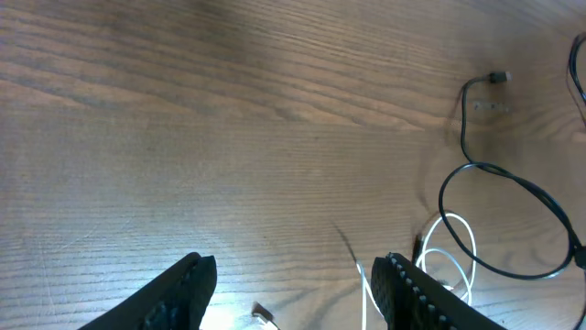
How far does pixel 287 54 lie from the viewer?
31.6 cm

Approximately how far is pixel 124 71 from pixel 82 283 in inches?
7.03

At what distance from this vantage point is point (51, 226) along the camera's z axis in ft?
0.758

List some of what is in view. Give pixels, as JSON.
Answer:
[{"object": "white cable", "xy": [472, 242]}]

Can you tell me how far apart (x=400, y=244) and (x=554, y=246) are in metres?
0.345

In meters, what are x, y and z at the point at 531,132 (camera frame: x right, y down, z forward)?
(0.392, -0.055, 0.489)

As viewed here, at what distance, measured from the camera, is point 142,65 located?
25.9 centimetres

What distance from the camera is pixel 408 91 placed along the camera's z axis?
383mm

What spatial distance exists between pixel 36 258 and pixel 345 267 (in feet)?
0.931

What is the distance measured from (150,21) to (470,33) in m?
0.428

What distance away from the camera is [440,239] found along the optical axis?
39.9 cm

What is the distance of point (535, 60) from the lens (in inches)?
19.65

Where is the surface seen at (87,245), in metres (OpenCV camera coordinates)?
(-0.170, 0.065, 0.240)

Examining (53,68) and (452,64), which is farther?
(452,64)

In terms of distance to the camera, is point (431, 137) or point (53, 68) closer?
point (53, 68)

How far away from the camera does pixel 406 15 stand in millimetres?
385

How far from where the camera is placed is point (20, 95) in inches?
8.87

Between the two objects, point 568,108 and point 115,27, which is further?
point 568,108
